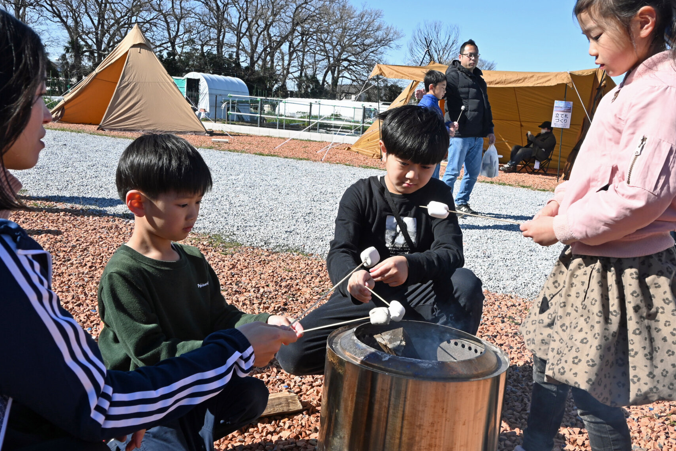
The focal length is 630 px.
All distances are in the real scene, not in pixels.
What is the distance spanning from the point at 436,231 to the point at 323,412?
1.16 metres

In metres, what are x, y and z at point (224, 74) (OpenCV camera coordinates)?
(-7.74, -10.32, 44.18)

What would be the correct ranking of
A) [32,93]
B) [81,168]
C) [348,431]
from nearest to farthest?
[32,93] → [348,431] → [81,168]

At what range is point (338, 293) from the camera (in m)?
2.90

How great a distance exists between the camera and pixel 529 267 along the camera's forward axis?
6.00 meters

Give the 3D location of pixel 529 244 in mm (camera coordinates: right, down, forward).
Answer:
(2237, 221, 7187)

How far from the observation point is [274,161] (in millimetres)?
14386

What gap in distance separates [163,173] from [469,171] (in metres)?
6.22

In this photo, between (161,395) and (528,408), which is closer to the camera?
(161,395)

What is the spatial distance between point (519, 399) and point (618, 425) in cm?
110

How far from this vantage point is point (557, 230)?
1.81 metres

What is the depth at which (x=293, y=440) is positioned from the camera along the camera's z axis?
2481 millimetres

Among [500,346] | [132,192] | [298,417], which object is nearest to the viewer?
[132,192]

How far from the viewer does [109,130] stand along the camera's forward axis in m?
18.1

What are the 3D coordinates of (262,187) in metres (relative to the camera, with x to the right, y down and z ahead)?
(-1.16, -0.58, 9.93)

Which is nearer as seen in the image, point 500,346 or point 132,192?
point 132,192

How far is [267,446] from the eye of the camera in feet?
8.02

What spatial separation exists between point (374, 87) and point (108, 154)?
29991 mm

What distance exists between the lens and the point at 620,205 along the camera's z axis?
64.7 inches

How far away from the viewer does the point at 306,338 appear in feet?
8.83

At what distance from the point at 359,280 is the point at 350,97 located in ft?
150

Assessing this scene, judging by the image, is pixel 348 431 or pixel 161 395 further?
pixel 348 431

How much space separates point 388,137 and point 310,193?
712 centimetres
